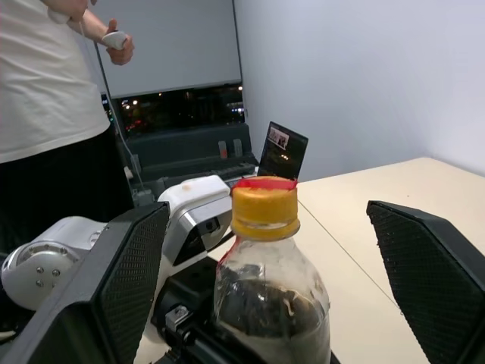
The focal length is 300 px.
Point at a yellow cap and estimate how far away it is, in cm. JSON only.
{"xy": [263, 208], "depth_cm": 10.5}
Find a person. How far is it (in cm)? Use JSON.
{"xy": [45, 76], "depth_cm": 70.4}
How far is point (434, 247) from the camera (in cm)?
7.0
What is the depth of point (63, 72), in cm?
74.1
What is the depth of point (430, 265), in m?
0.072
